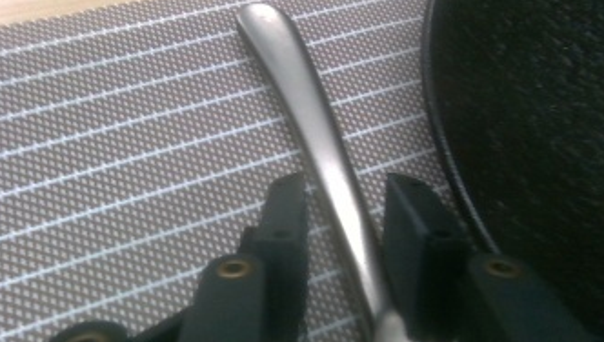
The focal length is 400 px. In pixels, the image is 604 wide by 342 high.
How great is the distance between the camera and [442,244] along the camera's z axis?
2.75 inches

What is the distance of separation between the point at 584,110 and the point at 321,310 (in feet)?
0.331

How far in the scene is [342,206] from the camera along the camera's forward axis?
0.094 m

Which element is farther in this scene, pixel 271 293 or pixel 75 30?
pixel 75 30

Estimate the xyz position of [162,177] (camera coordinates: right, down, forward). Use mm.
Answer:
(-40, 2, 114)

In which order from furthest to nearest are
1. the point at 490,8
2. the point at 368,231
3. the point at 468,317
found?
the point at 490,8
the point at 368,231
the point at 468,317

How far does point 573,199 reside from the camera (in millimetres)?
105

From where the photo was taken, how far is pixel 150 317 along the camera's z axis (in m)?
0.098

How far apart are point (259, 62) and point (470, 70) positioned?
0.211 ft

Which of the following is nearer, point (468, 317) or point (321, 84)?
point (468, 317)

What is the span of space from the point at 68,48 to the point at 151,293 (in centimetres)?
8.6

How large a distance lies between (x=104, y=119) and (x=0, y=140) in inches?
1.14

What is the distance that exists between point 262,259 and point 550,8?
0.131 metres

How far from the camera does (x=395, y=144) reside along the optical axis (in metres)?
0.124

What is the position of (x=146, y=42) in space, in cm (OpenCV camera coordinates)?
(-5.2, -4.3, 13.3)

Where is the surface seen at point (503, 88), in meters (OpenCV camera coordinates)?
(0.059, -0.024, 0.115)

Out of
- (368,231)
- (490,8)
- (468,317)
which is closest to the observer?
(468,317)

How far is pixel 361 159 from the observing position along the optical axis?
12.1cm

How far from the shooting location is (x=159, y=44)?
133 mm

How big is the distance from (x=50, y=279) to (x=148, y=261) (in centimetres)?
2.4

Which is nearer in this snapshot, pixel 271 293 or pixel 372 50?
pixel 271 293

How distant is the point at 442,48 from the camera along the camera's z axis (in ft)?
0.363

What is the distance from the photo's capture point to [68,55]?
12.9cm
